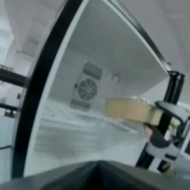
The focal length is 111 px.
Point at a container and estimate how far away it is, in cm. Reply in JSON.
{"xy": [131, 110], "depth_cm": 21.4}
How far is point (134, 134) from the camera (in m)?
0.40
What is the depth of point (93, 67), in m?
0.40
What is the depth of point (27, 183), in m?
0.05
